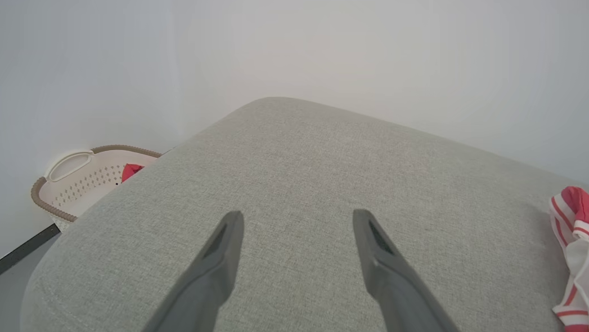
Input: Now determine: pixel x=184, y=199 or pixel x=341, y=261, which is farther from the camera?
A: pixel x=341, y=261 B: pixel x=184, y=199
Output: B: pixel x=184, y=199
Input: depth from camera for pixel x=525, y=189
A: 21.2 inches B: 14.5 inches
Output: B: 14.5 inches
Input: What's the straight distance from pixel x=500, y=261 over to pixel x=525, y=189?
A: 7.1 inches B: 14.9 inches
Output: A: 7.1 inches
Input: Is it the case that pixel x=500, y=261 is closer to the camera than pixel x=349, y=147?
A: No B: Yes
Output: B: Yes
